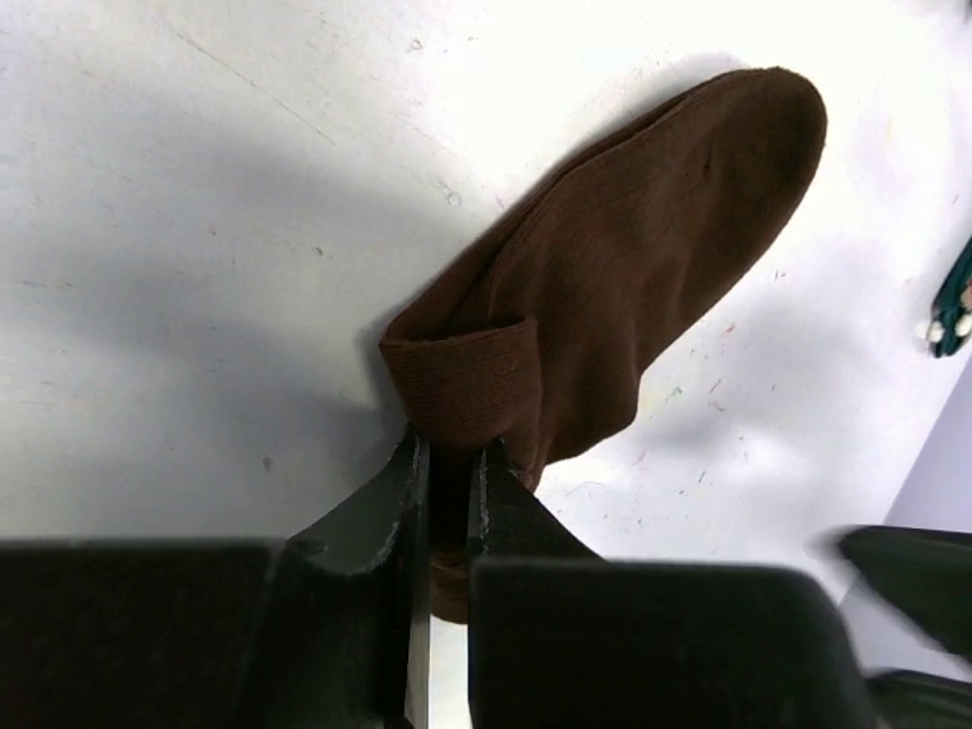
How far ahead, along the approach direction, is the dark brown fabric sock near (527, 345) from the gripper fingers in cm? A rough figure will do. Format: JSON
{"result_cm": 2}
With respect to the gripper, is the dark brown fabric sock located on the left or on the right? Format: JSON
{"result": "right"}
